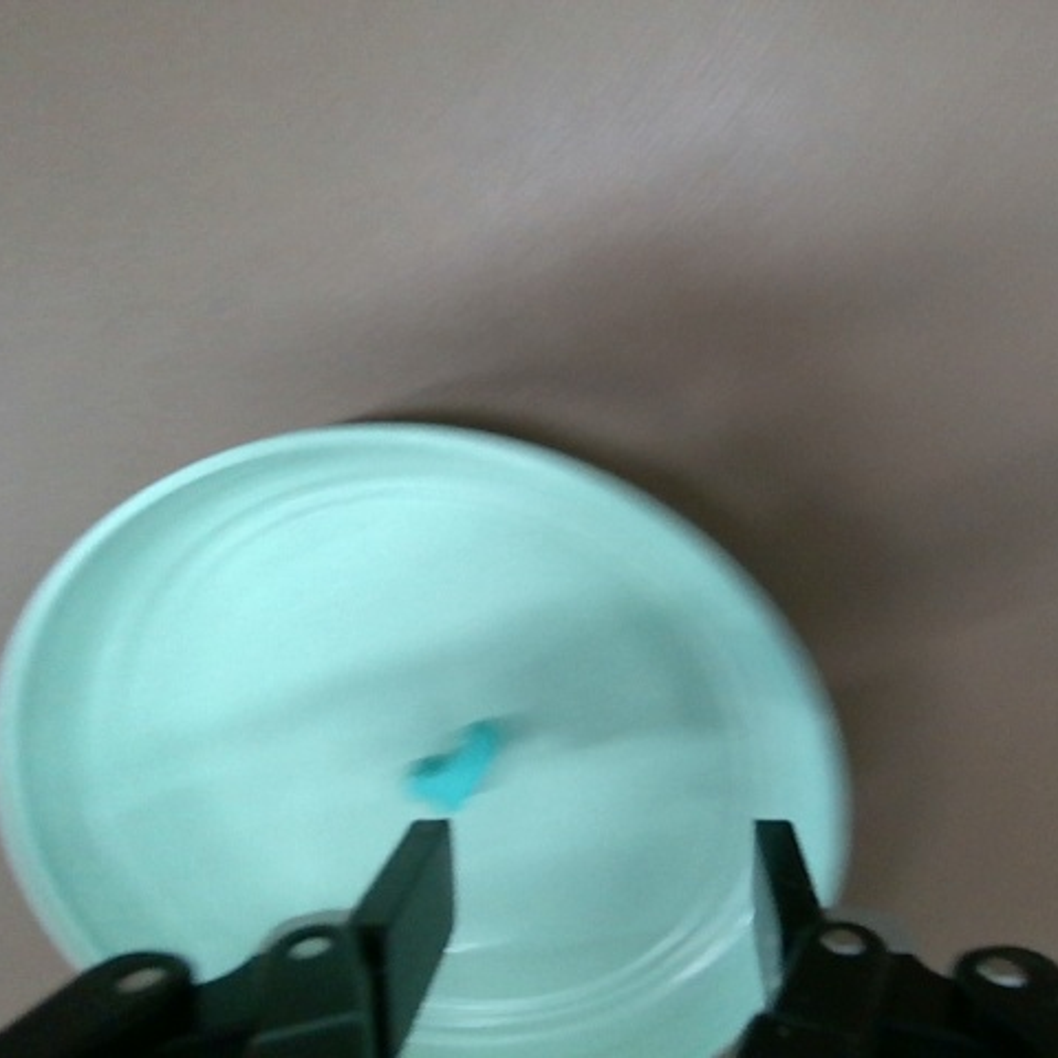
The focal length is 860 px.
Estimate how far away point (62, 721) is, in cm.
19.9
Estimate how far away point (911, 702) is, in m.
0.215
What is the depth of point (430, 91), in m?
0.173
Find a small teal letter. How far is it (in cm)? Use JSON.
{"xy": [457, 770], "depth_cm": 21.4}
